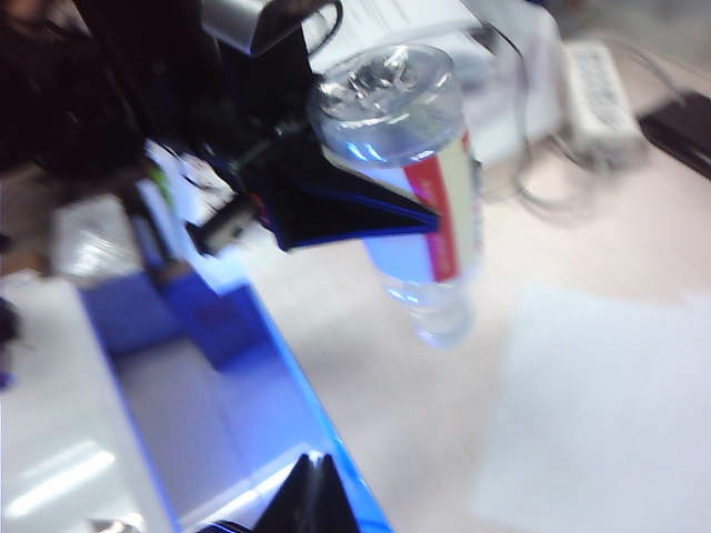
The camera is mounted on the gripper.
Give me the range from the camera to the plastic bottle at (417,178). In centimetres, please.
22.2 cm.
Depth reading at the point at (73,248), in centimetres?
119.9 cm.
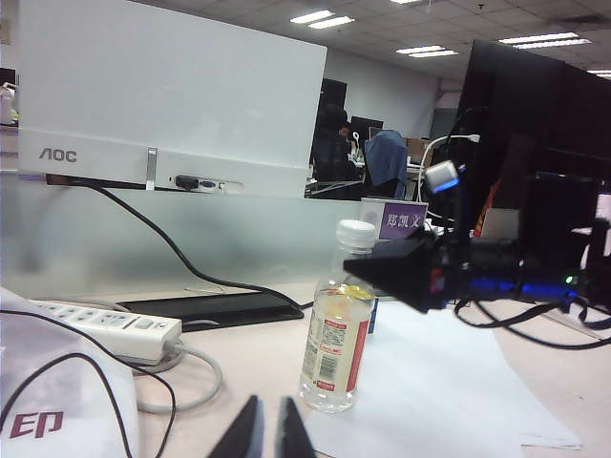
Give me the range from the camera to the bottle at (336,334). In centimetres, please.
43.3 cm.
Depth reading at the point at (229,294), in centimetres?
73.0 cm.
